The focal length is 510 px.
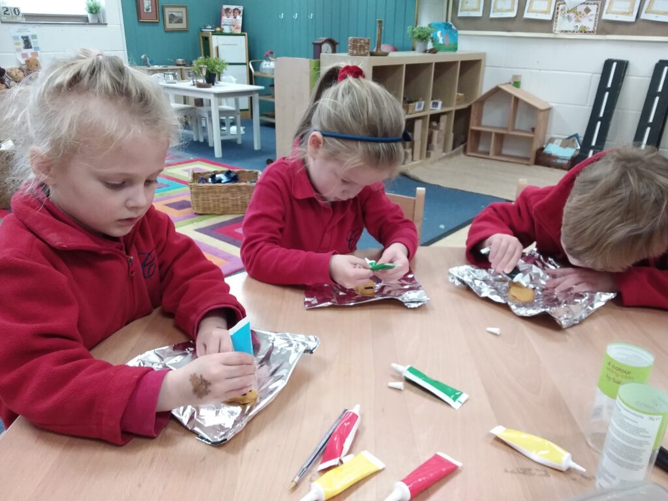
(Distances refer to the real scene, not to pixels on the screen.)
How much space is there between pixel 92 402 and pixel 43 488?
0.32 feet

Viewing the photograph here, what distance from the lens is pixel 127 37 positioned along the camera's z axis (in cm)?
530

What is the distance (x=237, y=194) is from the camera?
9.84 feet

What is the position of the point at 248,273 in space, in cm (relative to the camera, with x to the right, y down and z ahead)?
(-18, 5, 105)

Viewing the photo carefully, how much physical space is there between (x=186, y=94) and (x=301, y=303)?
373 cm

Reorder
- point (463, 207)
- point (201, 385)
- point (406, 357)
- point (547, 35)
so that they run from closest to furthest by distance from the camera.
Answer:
point (201, 385), point (406, 357), point (463, 207), point (547, 35)

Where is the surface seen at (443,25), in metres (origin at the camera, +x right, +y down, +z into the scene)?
(0.84, -1.74, 3.93)

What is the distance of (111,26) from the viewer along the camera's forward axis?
4.00 m

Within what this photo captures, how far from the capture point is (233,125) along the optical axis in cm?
567

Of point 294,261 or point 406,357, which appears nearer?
point 406,357

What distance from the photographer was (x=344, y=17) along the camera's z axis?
16.4 feet

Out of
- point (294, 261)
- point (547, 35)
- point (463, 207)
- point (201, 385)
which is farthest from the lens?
point (547, 35)

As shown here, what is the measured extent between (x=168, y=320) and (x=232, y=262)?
155 centimetres

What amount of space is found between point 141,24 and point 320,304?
546cm

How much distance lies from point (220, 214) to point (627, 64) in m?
2.92

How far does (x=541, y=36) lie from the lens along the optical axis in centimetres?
375

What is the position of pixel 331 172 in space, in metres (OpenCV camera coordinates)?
(-0.01, -0.16, 1.05)

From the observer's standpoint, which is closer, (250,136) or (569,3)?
(569,3)

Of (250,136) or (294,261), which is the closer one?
(294,261)

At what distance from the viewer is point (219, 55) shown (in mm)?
5773

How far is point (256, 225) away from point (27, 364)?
569mm

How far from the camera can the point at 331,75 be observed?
3.87 ft

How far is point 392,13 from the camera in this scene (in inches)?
176
